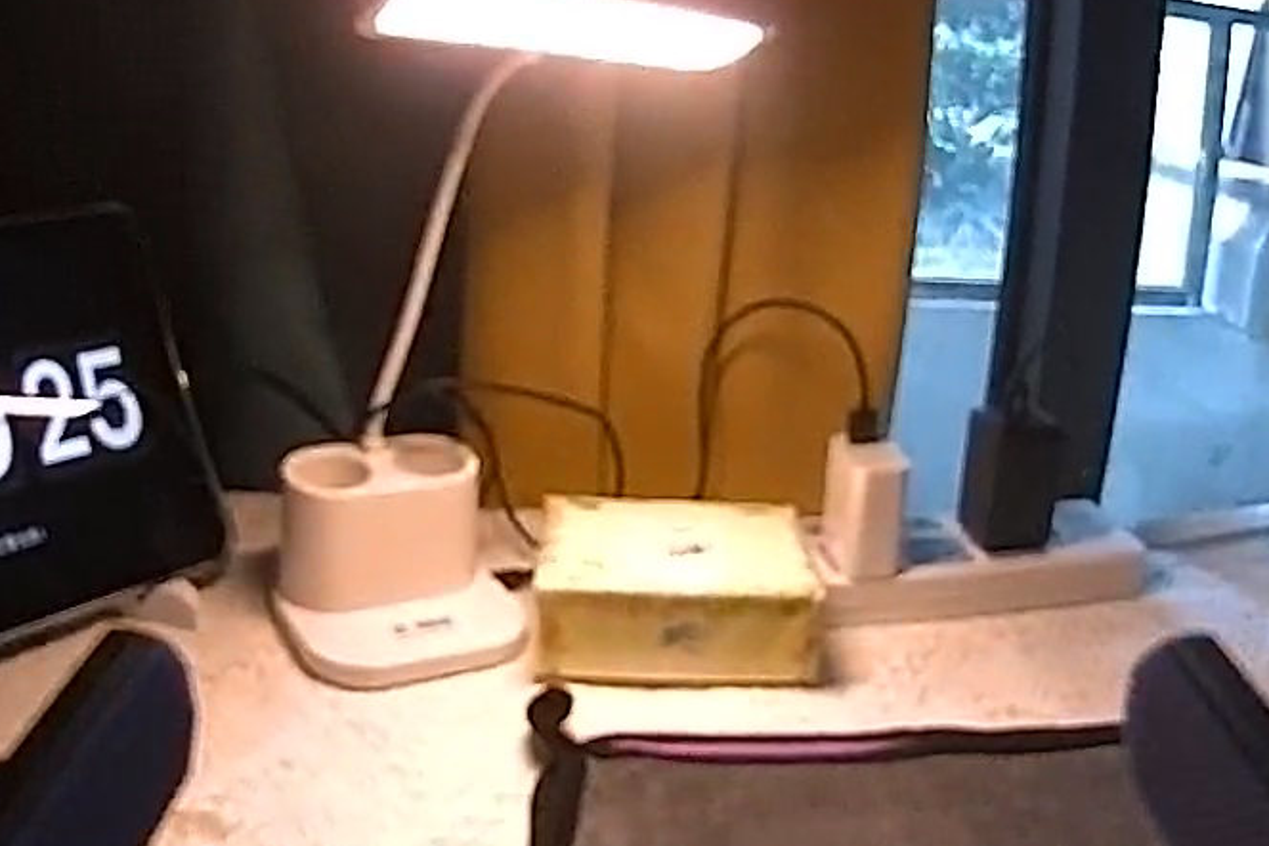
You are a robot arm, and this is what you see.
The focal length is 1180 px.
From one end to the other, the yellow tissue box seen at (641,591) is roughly 12 centimetres.
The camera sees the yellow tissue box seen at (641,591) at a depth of 48 centimetres.
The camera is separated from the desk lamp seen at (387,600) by 51 centimetres.
